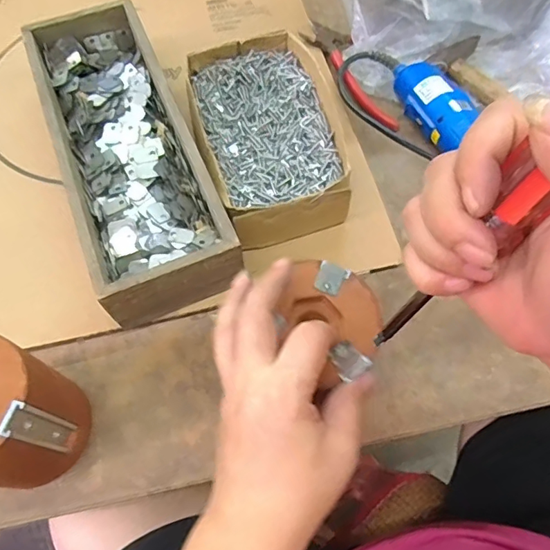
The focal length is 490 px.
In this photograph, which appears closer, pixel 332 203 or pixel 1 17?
pixel 332 203

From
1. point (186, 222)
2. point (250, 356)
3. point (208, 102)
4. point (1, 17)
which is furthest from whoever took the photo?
point (1, 17)

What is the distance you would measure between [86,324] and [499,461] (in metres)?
0.388

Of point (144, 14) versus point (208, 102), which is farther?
point (144, 14)

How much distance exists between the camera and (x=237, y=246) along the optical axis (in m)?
0.331

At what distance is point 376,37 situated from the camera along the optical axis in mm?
479

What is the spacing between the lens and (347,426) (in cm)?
24.2

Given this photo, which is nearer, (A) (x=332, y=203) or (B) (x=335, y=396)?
(B) (x=335, y=396)

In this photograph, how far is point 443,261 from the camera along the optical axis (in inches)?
7.27

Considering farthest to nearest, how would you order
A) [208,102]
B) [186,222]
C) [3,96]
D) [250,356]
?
[3,96] → [208,102] → [186,222] → [250,356]

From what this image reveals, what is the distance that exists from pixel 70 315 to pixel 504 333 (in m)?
0.306

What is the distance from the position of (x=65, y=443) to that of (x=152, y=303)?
0.354ft

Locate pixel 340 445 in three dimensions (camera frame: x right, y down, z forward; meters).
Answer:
(0.031, 0.082, 0.234)

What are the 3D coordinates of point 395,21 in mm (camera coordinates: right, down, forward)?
(117, -245, 469)

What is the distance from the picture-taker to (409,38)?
48.3cm

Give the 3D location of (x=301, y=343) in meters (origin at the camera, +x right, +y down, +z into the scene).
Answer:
(0.013, 0.034, 0.238)

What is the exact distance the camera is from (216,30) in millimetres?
511

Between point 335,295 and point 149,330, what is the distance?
0.167 metres

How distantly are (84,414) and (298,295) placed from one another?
17.8 centimetres

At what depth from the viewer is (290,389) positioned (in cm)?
22.2

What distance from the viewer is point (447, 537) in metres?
0.326

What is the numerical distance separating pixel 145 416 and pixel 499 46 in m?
0.495

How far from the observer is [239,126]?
0.427m
